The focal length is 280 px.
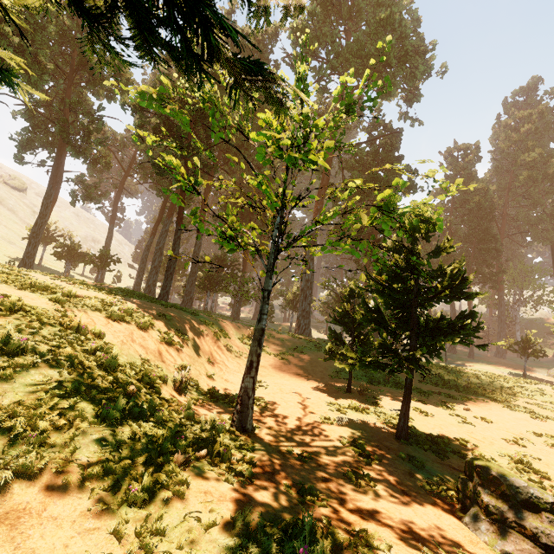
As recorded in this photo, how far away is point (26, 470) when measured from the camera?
4090 mm

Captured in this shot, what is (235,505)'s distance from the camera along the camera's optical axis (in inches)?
186

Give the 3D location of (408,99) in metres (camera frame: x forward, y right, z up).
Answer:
(34.03, 16.11, 21.85)

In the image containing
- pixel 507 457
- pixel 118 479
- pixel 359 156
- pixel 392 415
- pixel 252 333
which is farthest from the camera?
pixel 359 156

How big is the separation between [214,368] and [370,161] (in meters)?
32.2

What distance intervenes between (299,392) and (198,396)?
547cm

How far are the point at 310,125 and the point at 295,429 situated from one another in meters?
10.8

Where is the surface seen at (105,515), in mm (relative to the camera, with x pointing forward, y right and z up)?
(3996, -2479, -3440)

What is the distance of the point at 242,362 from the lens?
17.5 meters

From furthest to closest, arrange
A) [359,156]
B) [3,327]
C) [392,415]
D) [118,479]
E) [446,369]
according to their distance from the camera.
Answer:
1. [359,156]
2. [446,369]
3. [392,415]
4. [3,327]
5. [118,479]

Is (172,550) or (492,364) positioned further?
(492,364)

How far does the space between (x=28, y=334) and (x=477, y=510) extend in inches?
436

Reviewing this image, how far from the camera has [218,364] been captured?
15250mm

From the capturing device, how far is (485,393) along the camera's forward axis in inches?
806

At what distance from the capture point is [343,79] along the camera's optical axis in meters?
8.43

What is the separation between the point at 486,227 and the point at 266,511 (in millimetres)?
51417

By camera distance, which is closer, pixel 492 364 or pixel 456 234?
pixel 492 364

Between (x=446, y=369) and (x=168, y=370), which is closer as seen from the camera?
(x=168, y=370)

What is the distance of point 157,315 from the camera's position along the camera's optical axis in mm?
14578

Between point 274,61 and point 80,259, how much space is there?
120 feet

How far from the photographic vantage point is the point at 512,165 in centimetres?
4841

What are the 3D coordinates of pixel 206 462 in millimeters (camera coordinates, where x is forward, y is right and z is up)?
(5984, -1524, -4011)

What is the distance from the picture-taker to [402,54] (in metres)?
26.4
